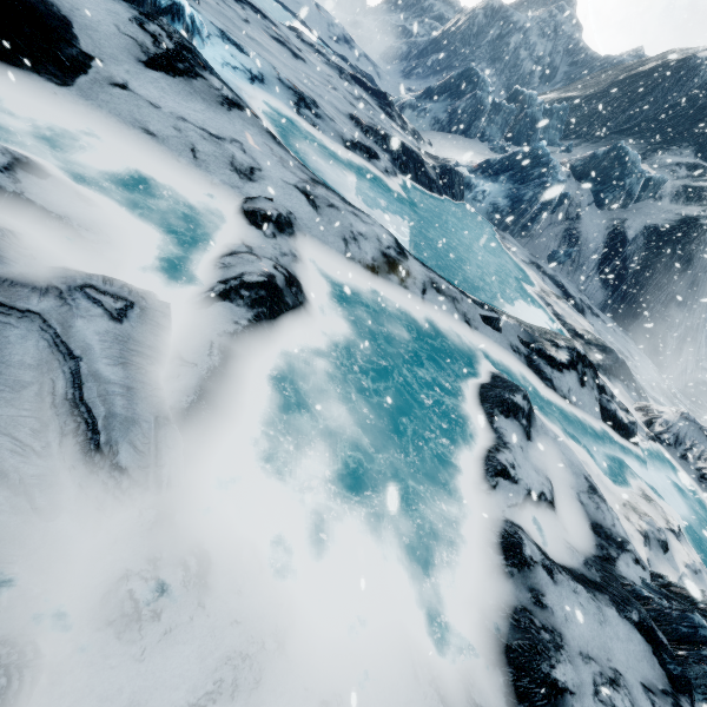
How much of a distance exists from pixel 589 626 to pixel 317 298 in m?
5.10

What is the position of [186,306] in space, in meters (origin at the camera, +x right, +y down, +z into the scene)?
(-1.77, -0.50, 4.02)

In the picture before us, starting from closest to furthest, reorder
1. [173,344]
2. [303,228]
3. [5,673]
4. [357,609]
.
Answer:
[5,673] < [357,609] < [173,344] < [303,228]

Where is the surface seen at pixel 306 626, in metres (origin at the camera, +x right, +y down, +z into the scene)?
(-0.34, 2.00, 2.81)

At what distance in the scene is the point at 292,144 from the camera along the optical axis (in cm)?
1041

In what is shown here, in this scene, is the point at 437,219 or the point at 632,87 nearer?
the point at 437,219

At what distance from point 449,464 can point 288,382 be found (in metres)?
2.57

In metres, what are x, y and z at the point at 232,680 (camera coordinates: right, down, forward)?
(-0.71, 1.91, 2.25)

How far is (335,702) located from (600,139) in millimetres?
53516

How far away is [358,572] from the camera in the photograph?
11.2 ft

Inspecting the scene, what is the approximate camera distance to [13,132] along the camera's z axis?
430cm

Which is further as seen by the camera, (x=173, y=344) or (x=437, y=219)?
(x=437, y=219)

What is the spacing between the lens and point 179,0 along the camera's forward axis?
8930 mm

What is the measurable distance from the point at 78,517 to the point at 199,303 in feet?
7.55

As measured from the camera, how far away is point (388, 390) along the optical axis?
5.62 metres

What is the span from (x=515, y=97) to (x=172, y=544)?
5136 cm

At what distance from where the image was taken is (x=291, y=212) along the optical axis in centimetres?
664

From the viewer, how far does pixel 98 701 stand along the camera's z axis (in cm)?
192

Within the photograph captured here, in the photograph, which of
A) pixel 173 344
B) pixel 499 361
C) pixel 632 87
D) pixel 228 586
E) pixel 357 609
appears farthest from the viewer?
pixel 632 87

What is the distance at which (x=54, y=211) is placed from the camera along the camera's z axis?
3.63 meters

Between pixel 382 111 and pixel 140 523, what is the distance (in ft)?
95.9

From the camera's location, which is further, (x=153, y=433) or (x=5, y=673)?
(x=153, y=433)

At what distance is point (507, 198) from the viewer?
27475 millimetres
